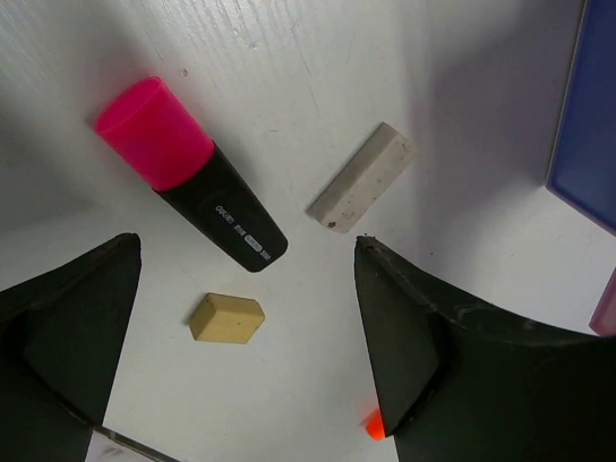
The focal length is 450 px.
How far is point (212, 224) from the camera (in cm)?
17.4
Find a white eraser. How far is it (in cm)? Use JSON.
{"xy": [386, 153], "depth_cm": 19.6}
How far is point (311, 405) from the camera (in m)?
0.35
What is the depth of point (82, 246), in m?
0.17
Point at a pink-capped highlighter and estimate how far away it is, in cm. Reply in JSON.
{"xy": [147, 127], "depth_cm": 13.7}
